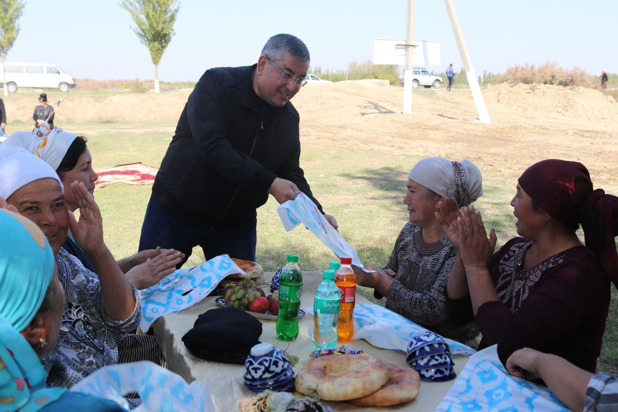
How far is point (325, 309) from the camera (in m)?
2.35
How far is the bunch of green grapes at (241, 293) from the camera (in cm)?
284.0
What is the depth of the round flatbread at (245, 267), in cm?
337.1
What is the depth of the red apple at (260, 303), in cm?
278.9
